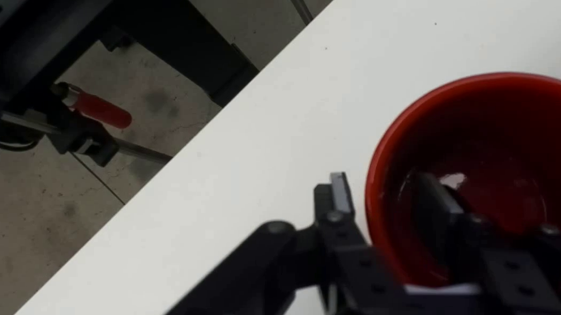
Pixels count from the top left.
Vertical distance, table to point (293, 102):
0.0 in
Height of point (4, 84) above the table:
1.0 in
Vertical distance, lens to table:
8.7 in
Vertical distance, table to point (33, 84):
0.8 in
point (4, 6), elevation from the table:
1.4 in
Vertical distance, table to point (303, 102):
0.0 in
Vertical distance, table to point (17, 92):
1.0 in
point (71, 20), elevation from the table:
1.0 in
